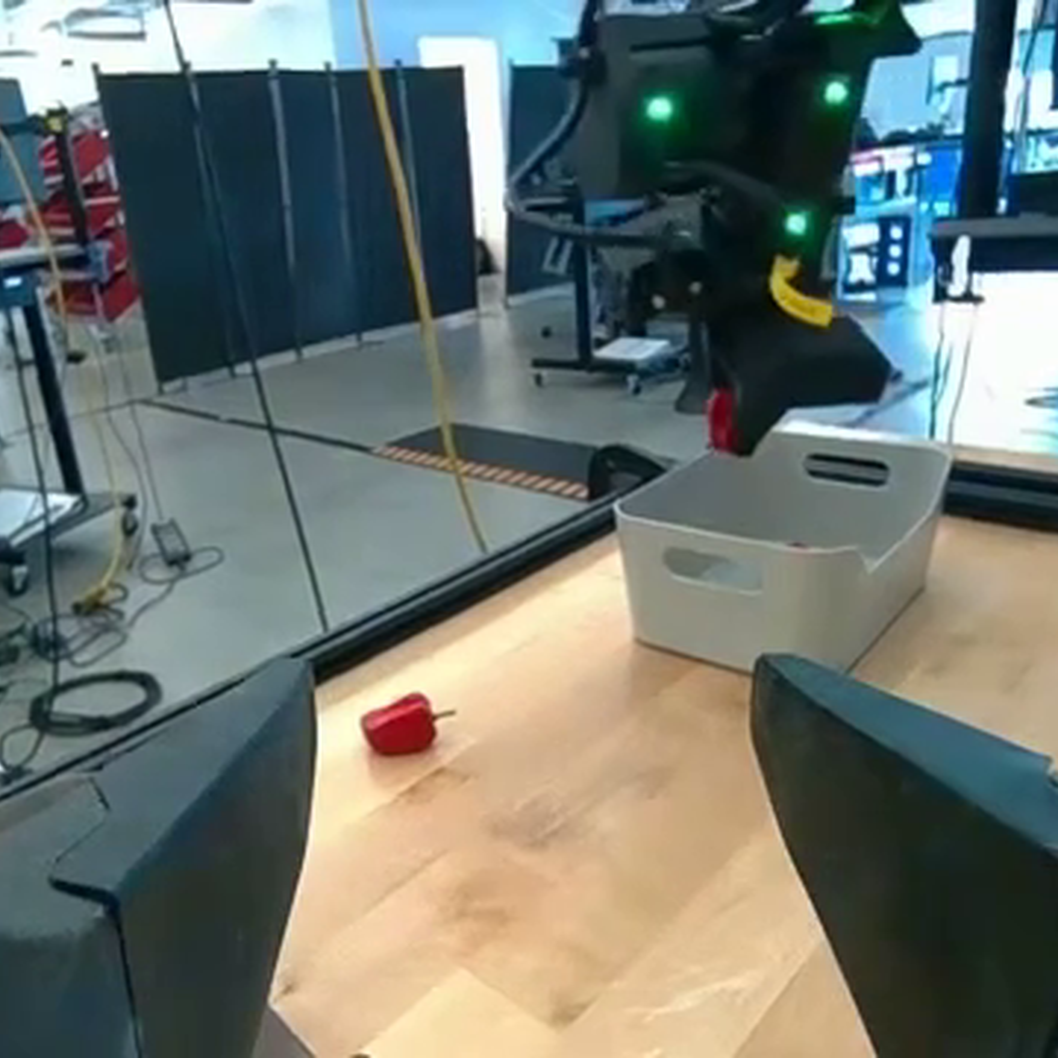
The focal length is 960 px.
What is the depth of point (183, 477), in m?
4.217
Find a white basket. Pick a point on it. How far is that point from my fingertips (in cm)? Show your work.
Where the fingertips would meet: at (528, 705), depth ≈ 11.0 cm
White basket: at (789, 553), depth ≈ 47.7 cm
Forward = object depth - fingertip depth = 47.7 - 11.0 = 36.7 cm
Right of the fingertips ≈ 16.5 cm
Down from the fingertips ≈ -1.2 cm
Straight-line distance = √(forward² + right² + down²) = √(36.7² + 16.5² + (-1.2)²) = 40.3 cm
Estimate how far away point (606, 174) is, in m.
0.420
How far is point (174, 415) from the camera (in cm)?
506.5
